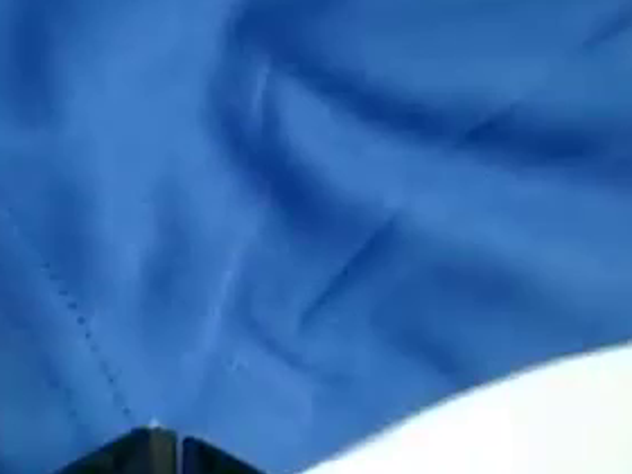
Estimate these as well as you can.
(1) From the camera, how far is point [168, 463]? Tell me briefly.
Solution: Approximately 121 millimeters.
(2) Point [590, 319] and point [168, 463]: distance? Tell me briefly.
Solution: Straight line: 72 millimeters.
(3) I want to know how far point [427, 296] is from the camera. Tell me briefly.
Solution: I'd say 154 millimeters.
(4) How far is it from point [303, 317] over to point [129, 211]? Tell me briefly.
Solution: I get 31 millimeters.
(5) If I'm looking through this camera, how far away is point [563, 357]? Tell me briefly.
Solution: Maybe 162 millimeters.
